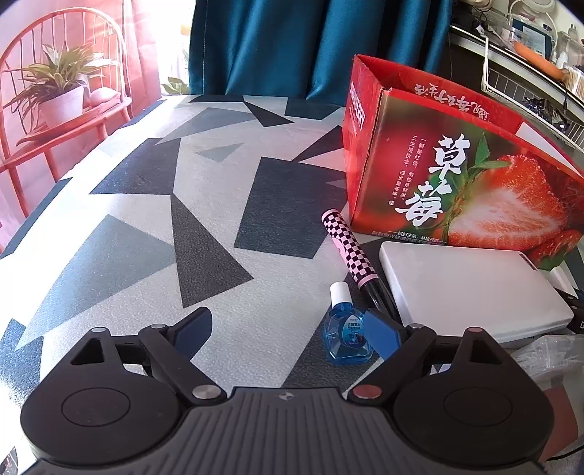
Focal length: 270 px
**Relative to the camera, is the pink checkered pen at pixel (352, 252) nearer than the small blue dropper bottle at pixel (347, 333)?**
no

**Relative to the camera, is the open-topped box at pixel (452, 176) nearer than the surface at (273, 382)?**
no

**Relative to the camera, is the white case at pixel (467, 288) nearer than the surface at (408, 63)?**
yes

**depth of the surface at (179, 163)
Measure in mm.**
approx. 291 mm

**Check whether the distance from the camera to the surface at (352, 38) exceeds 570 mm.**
no

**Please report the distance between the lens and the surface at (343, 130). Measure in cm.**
approx. 36.8 cm

